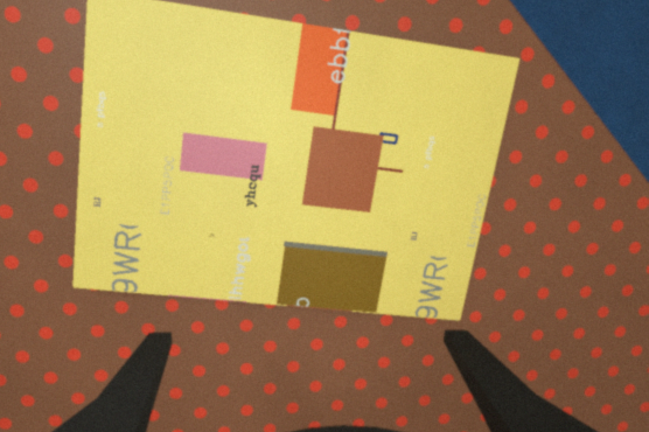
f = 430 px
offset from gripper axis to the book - Left 0.2 inches, then up 0.6 inches.
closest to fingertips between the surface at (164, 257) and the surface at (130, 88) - The surface at (164, 257).
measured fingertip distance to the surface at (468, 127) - 6.6 inches.
